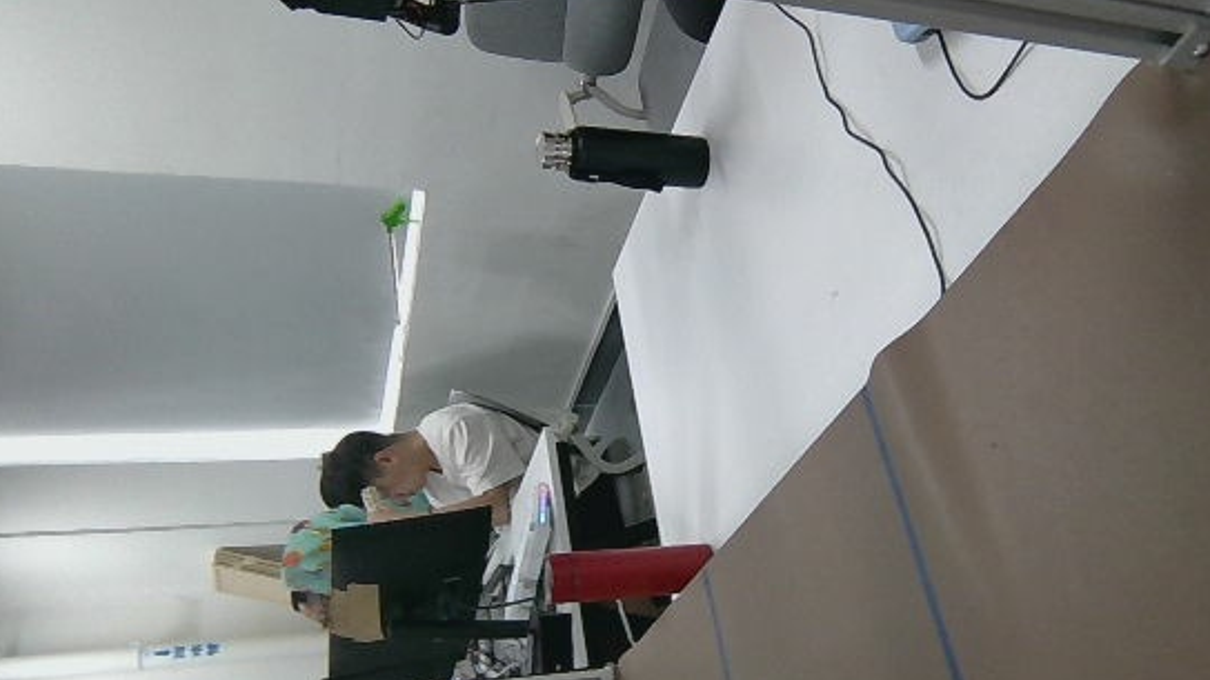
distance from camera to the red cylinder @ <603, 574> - 1305 mm
